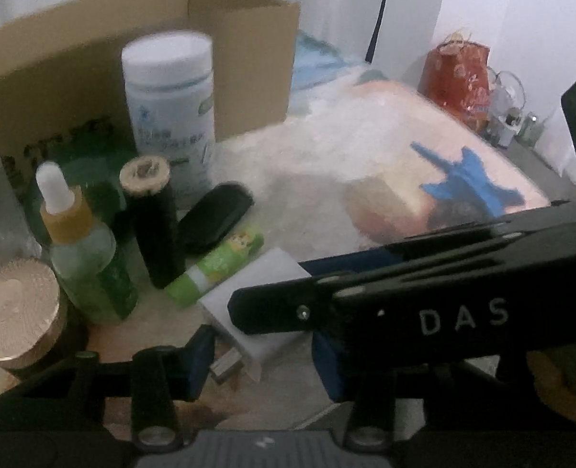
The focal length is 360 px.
Input: How far away from the viewer does the surface at (x=302, y=299) sit? (Unit: mm) Roughly is fine. Format: JSON
Output: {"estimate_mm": 117}
Input: What is the depth value of the green tube at (x=217, y=269)? (Unit: mm) Roughly is fine. Format: JSON
Output: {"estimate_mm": 193}
Input: Estimate how far from the lens the dropper bottle at (x=83, y=252) is. (Unit: mm) Roughly is fine. Format: JSON
Output: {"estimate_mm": 134}
Input: How far from the camera would you say the black case at (x=215, y=219) is? (Unit: mm) Roughly is fine. Format: JSON
Output: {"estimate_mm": 219}
Input: What is the depth value of the white supplement bottle at (x=169, y=104)? (Unit: mm) Roughly is fine. Format: JSON
Output: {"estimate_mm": 179}
Input: The open cardboard box at (x=78, y=80) closer than 80 mm to the lens? Format: JSON
Output: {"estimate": false}
Input: What's the depth of the gold-lidded jar at (x=14, y=312) in this frame? (Unit: mm) Roughly is fine. Format: JSON
Output: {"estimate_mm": 126}
Input: Looking at this photo, what's the depth of the dark cylinder at (x=155, y=219)? (Unit: mm) Roughly is fine. Format: JSON
Output: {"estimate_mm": 153}
